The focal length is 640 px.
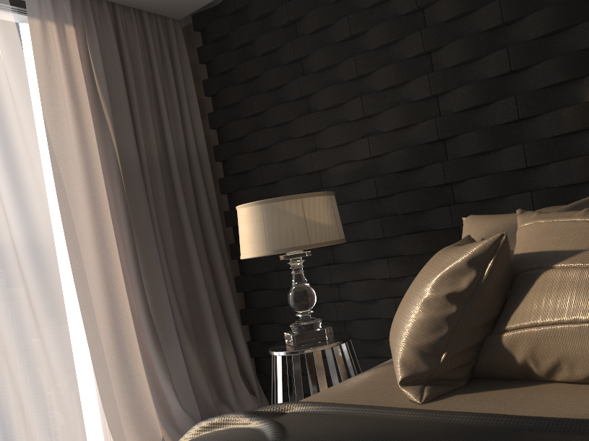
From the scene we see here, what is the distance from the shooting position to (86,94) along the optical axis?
11.2ft

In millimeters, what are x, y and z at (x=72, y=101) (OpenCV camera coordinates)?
(-1099, -599, 3413)

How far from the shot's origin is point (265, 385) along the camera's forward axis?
12.6ft

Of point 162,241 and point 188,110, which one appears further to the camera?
point 188,110

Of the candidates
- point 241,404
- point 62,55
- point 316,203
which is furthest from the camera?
point 241,404

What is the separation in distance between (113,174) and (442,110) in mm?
1722

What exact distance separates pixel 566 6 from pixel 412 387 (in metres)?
1.63

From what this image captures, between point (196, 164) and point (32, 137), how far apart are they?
94 cm

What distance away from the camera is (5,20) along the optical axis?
10.6ft

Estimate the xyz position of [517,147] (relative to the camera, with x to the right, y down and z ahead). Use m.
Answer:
(0.91, -0.30, 2.50)

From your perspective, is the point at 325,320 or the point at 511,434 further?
the point at 325,320

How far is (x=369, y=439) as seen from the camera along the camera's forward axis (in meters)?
1.26

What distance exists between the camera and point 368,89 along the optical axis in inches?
122

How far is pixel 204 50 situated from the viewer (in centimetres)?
393

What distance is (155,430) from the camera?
11.0 feet

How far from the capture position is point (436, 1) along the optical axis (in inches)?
108

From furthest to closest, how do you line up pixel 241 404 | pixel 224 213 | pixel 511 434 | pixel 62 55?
pixel 224 213
pixel 241 404
pixel 62 55
pixel 511 434

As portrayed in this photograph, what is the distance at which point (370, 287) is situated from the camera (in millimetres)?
3151

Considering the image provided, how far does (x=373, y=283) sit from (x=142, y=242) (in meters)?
1.27

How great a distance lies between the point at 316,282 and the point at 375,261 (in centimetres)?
45

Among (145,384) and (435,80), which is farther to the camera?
(145,384)

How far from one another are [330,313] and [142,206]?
116cm

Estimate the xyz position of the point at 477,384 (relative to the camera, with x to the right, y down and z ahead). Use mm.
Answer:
(459, 416, 1556)
